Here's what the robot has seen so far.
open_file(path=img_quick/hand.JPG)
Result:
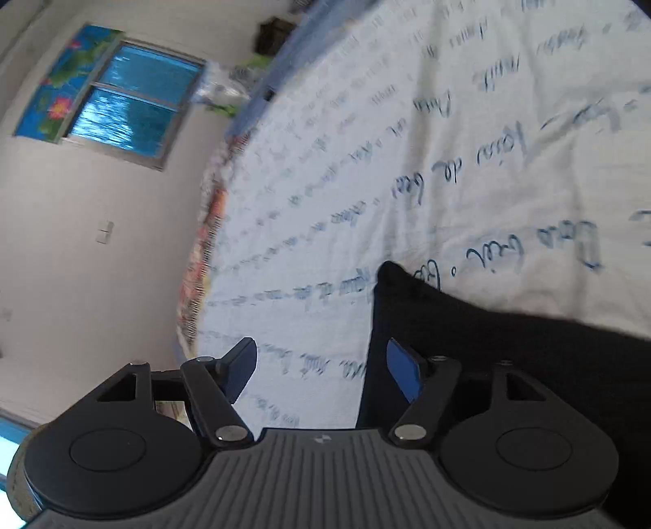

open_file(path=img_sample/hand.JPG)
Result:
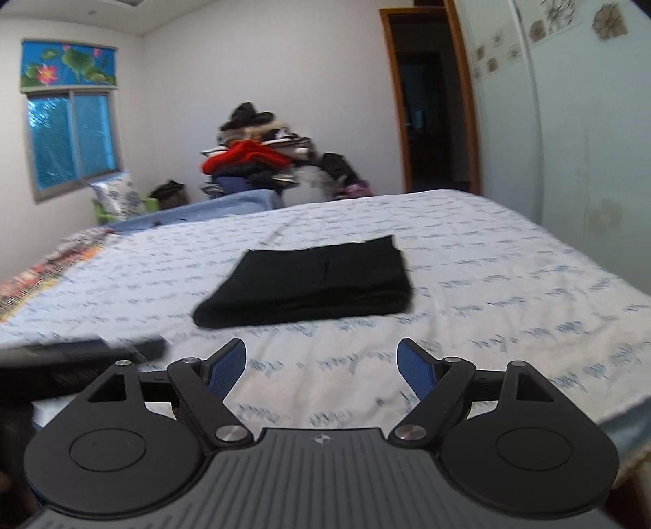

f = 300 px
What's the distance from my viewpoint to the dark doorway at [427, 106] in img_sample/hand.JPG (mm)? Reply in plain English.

The dark doorway at [427, 106] in img_sample/hand.JPG sits 3466 mm from the camera.

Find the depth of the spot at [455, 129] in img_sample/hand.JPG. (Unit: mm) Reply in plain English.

The z-distance from the camera to the spot at [455, 129] in img_sample/hand.JPG is 3514 mm.

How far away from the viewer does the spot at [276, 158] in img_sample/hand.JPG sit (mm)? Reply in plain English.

The spot at [276, 158] in img_sample/hand.JPG sits 2252 mm from the camera.

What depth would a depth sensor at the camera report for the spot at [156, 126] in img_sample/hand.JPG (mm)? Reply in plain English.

Along the camera's viewing axis, the spot at [156, 126] in img_sample/hand.JPG is 2789 mm out.

